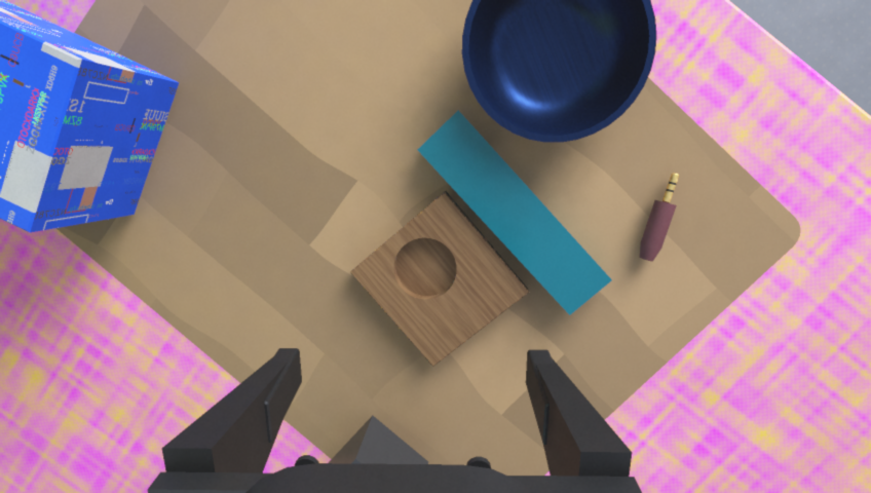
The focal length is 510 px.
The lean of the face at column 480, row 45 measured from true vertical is 32°.
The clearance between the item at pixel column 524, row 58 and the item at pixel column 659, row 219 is 4.4 centimetres.
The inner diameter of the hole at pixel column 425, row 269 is 3.1 centimetres.
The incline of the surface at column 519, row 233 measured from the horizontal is 0°.
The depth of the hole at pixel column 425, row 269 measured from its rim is 0.7 centimetres.
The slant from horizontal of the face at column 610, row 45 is 42°.
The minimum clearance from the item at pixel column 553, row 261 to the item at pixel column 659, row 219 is 1.7 centimetres.
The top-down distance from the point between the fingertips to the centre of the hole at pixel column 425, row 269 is 1.4 centimetres.
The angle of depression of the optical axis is 79°.
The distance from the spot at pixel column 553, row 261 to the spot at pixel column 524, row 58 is 9.5 centimetres.
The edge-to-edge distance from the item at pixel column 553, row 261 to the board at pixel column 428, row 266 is 0.4 centimetres.
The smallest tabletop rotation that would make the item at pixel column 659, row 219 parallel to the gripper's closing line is 76°.
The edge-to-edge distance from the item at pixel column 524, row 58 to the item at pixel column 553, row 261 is 1.1 centimetres.
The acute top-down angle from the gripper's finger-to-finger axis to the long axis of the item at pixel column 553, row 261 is 47°.
